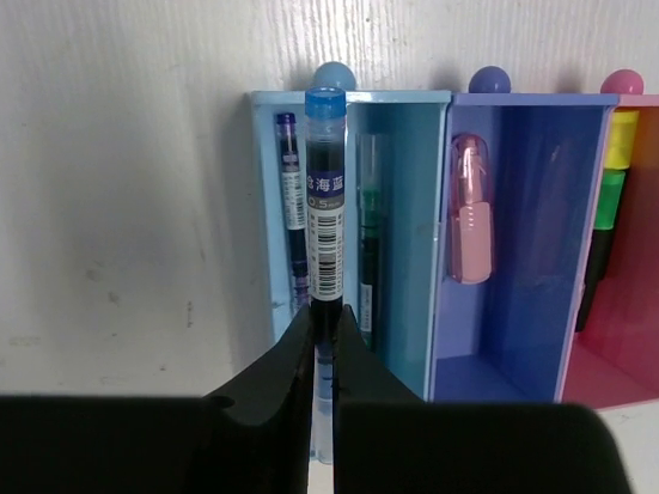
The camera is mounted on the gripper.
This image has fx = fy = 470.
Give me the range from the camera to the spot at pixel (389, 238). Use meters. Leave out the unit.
0.251

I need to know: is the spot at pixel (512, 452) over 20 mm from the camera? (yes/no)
yes

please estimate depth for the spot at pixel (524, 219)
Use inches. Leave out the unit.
9.9

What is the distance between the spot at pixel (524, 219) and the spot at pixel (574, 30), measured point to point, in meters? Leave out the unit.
0.107

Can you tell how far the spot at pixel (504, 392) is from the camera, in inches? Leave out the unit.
10.4

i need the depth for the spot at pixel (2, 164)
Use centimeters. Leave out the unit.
22.2

